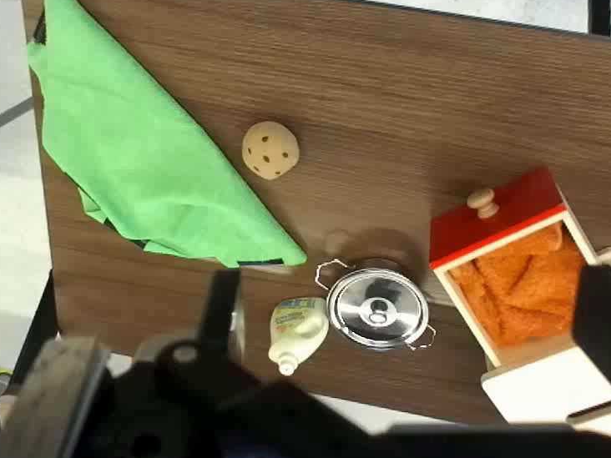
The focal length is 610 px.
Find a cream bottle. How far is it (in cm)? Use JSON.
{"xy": [300, 330], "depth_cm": 64.2}
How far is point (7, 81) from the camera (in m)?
1.436
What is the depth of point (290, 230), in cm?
62.8
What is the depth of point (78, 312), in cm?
74.5
